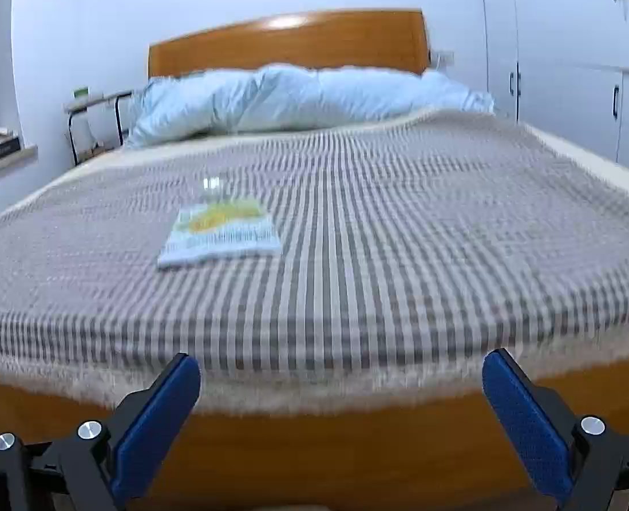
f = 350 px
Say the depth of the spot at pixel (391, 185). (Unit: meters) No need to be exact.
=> 0.50 m
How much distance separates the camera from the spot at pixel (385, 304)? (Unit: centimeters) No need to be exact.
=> 26 cm
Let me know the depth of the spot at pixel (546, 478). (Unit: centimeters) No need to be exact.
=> 6 cm
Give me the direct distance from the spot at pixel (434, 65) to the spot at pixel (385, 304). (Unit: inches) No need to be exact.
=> 87 in
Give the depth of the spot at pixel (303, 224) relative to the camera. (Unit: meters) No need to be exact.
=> 0.40 m
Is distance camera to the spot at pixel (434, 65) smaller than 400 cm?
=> yep
